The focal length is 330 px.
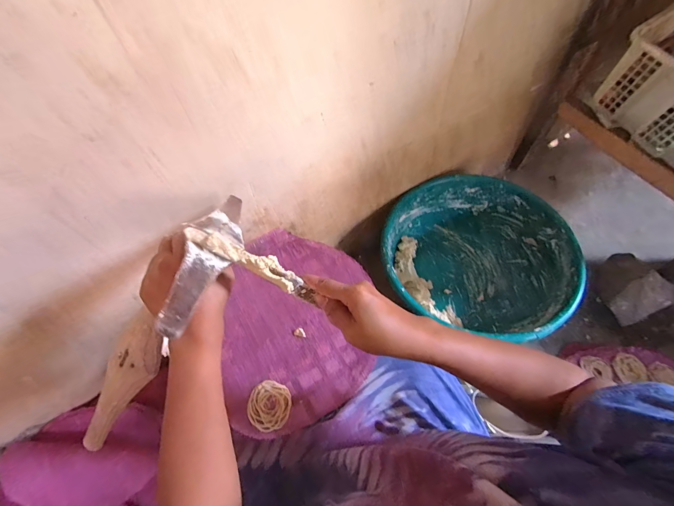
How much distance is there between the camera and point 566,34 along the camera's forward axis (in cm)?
73.6

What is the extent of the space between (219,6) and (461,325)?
0.801 meters

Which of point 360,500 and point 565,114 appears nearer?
point 360,500

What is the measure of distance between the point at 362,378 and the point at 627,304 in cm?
67.6

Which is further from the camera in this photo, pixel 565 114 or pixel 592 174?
pixel 592 174

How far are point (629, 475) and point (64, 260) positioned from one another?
0.669 meters

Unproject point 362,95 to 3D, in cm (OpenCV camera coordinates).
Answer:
(4.5, -27.2, 56.8)

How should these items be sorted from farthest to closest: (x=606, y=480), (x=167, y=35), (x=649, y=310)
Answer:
(x=649, y=310) > (x=167, y=35) > (x=606, y=480)

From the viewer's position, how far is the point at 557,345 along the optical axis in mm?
789

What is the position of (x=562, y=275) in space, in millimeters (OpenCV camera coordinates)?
(532, 53, 774)

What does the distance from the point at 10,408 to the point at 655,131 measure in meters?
1.418

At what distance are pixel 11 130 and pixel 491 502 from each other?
0.568 metres

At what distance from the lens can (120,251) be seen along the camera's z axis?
52.3cm

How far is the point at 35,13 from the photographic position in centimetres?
29.5

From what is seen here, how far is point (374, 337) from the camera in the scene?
1.131 ft

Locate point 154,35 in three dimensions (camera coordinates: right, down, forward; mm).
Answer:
(-195, -231, 350)

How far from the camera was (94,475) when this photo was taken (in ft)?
2.302

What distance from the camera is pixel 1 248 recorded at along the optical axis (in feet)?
1.396

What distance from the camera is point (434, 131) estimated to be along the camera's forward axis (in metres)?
0.729

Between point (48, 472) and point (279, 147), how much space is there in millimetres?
816

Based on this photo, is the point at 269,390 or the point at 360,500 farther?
the point at 269,390

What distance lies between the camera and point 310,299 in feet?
1.255

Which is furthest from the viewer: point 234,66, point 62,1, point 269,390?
point 269,390
